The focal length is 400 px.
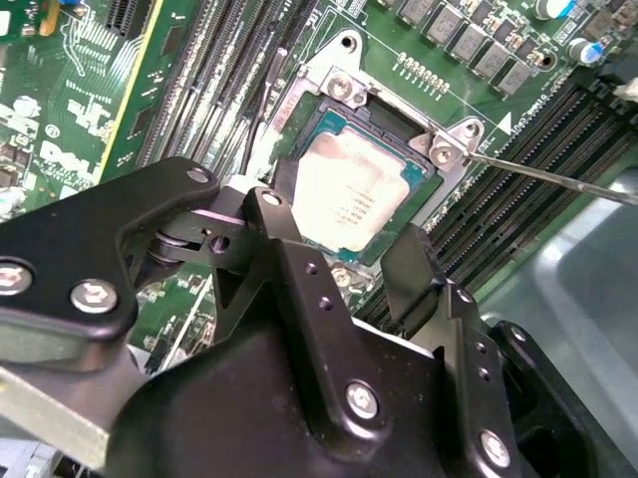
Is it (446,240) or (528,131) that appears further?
(446,240)

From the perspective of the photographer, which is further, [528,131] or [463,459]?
[528,131]

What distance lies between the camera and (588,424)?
0.094 meters

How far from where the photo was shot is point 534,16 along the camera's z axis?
0.130 meters

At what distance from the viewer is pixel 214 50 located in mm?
136

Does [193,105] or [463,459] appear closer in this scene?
[463,459]

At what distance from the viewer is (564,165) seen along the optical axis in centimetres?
15.3

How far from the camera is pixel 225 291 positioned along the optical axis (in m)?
0.115

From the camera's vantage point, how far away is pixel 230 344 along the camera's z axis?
0.071 m

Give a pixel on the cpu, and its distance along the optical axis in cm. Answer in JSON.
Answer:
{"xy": [350, 190], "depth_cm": 15.7}

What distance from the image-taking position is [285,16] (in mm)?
131

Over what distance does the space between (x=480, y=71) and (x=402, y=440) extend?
0.121 metres

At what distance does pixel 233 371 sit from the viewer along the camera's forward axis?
64mm

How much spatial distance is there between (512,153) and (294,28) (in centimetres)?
9.4

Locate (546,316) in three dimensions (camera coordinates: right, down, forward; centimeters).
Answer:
(9.4, 3.3, 16.0)

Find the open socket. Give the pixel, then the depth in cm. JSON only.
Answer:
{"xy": [340, 85], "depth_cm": 14.0}

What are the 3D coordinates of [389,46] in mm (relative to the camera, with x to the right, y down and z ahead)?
(25, -66, 136)

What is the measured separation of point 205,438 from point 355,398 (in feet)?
0.077
